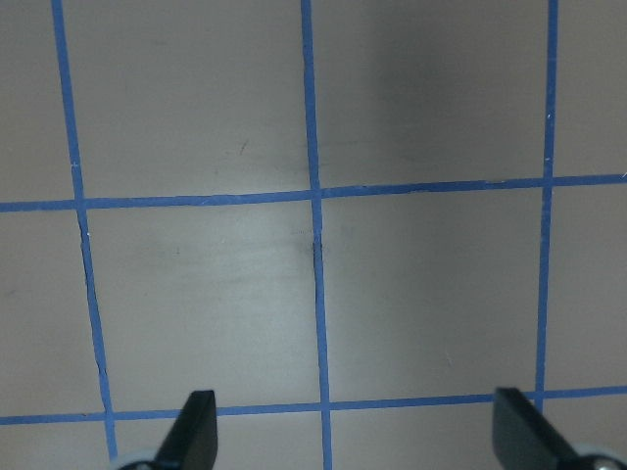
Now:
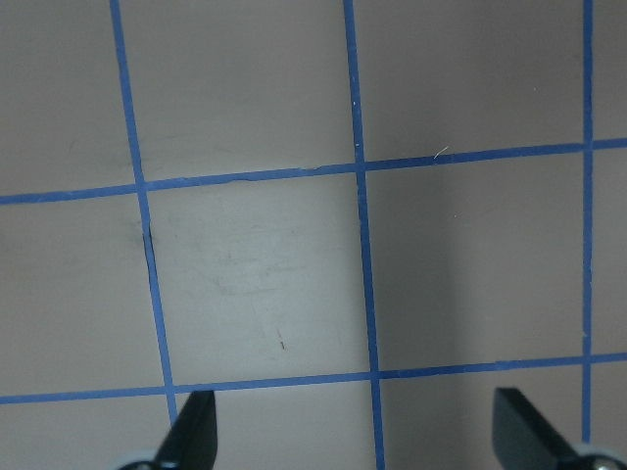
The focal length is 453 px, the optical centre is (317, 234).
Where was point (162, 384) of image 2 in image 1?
[317, 400]
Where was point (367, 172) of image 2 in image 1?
[554, 188]
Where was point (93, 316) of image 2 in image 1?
[251, 328]
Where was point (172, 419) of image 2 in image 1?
[325, 436]
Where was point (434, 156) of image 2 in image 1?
[623, 174]
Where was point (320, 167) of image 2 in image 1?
[507, 181]
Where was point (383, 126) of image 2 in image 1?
[575, 141]
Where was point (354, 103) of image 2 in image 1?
[548, 115]
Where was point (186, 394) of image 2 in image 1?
[342, 411]
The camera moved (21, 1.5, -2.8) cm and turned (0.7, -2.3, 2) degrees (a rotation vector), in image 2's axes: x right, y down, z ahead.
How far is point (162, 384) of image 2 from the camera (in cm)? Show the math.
Match in image 1: (317, 400)
Lens distortion: small
Corrected for the turn = (317, 400) rotated by (-0.7, 2.3, -2) degrees = (341, 406)
Disparity in x = 341 − 162 = 179 px
Pixels from centre = 341 − 317 = 24 px
Depth = (focal length × move right − pixels from centre × move ahead) ÷ disparity = (453 × 21 − 24 × (-2.8)) ÷ 179 = (9513 − (-67.2)) ÷ 179 = 9580.2 ÷ 179 = 53.5 cm
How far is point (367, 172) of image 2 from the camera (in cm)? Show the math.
Match in image 1: (554, 188)
Lens distortion: small
Corrected for the turn = (554, 188) rotated by (-0.7, 2.3, -2) degrees = (576, 184)
Disparity in x = 576 − 367 = 209 px
Pixels from centre = 576 − 317 = 259 px
Depth = (focal length × move right − pixels from centre × move ahead) ÷ disparity = (453 × 21 − 259 × (-2.8)) ÷ 209 = (9513 − (-725.2)) ÷ 209 = 10238.2 ÷ 209 = 49.0 cm
